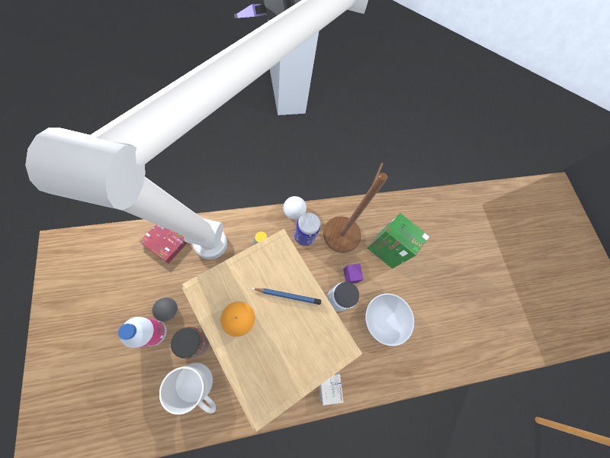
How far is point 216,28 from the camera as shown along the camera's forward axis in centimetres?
212.4

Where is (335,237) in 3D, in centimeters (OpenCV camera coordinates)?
(8.9, 2.3, 87.0)

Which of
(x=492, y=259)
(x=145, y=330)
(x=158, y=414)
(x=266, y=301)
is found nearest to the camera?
(x=266, y=301)

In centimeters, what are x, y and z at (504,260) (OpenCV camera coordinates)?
(61.1, 9.7, 92.2)

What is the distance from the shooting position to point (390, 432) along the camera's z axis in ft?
4.583

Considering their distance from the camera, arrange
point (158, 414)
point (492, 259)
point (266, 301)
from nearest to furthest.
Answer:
point (266, 301) → point (158, 414) → point (492, 259)

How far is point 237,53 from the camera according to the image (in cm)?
38.9

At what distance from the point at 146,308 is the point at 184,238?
0.713 feet

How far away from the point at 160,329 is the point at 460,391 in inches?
58.03

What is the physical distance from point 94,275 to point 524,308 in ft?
3.908

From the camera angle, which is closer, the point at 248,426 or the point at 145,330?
the point at 145,330

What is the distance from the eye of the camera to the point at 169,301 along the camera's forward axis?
72.8 centimetres

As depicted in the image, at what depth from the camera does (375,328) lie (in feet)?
2.634

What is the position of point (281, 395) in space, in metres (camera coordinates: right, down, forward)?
(-0.042, 0.299, 0.542)

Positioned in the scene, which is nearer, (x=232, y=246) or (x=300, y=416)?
(x=300, y=416)

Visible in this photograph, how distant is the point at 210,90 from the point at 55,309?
0.722 metres

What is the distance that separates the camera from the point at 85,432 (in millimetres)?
662

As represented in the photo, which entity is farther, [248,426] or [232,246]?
[232,246]

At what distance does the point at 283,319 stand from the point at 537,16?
275.1 cm

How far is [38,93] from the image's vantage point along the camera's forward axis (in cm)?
178.7

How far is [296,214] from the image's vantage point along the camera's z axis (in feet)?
2.756

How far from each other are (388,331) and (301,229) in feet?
1.187

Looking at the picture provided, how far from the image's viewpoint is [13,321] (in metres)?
1.375
